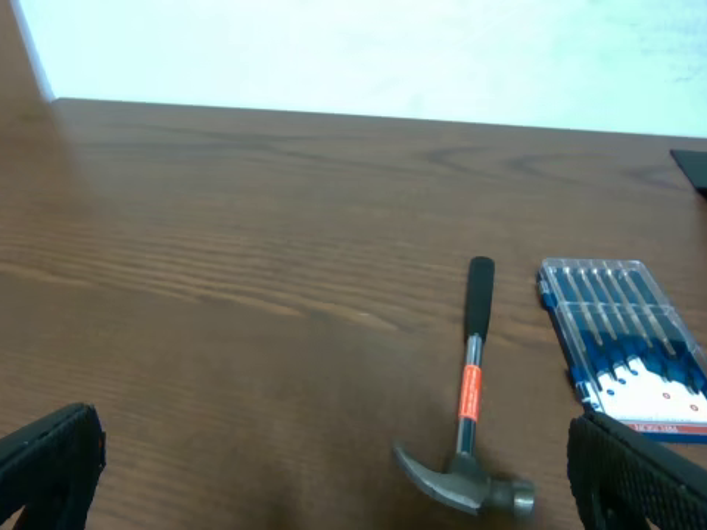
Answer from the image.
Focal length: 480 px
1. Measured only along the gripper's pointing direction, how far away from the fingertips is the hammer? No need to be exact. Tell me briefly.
8 centimeters along the approach axis.
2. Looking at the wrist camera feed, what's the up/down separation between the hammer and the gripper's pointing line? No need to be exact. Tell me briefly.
11 centimeters down relative to the gripper axis.
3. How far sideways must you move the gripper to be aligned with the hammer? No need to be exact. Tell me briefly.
Maybe 6 centimeters to the right.
